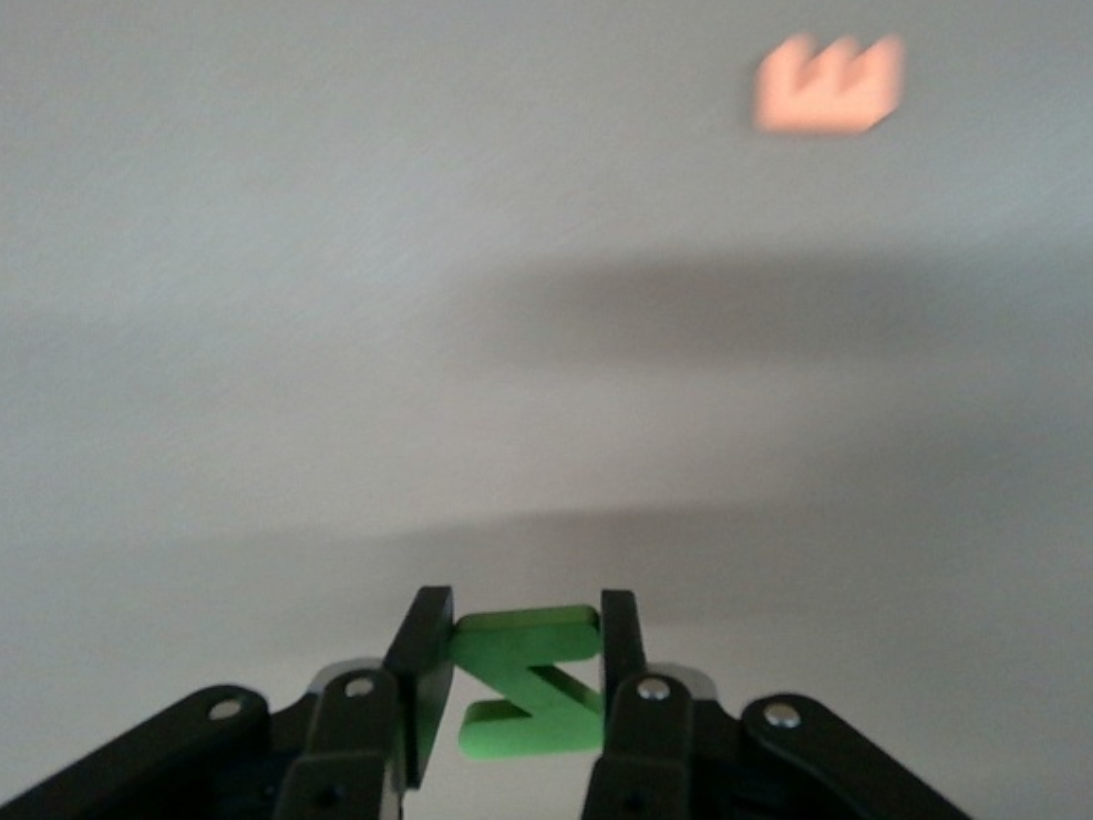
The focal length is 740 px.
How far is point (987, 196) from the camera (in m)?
0.20
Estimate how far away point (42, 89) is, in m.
0.20
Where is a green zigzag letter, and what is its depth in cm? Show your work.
Pixel: (550, 714)
Edge pixels: (522, 610), (534, 753)
Apparent size = sqrt((534 - 522)^2 + (753 - 610)^2) = 144 px
True size ≈ 3.1 cm
Depth = focal length * true size / apparent size = 740 * 3.1 / 144 = 15.9 cm
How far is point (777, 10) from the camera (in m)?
0.19
